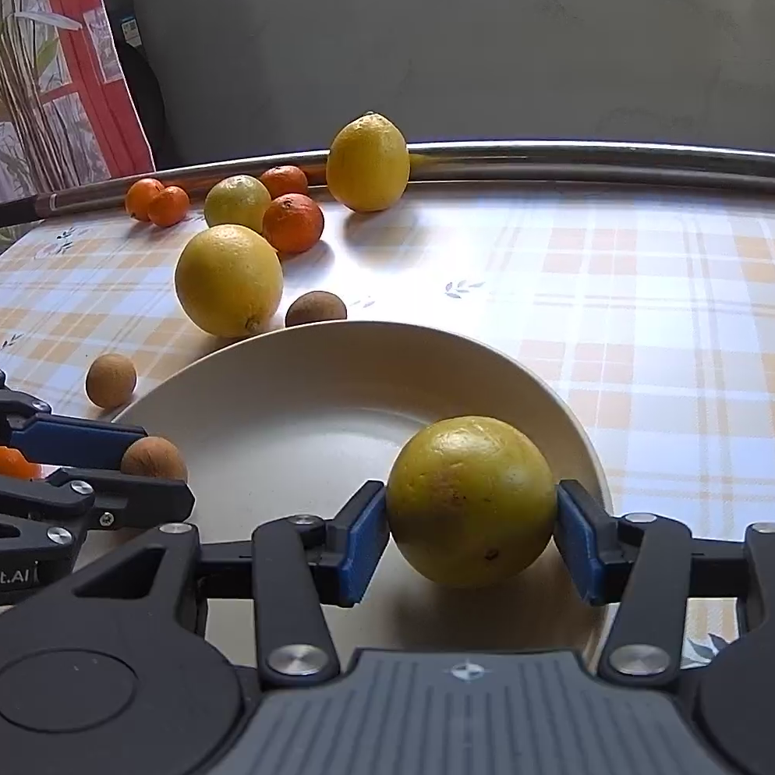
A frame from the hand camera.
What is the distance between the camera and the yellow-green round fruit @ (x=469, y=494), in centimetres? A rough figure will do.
12 centimetres

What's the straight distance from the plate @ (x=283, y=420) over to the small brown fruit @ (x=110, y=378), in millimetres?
100 millimetres

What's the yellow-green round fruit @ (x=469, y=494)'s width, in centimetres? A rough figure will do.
4 centimetres

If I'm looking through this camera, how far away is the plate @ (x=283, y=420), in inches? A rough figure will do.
9 inches

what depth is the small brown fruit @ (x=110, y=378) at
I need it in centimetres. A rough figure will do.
24 centimetres

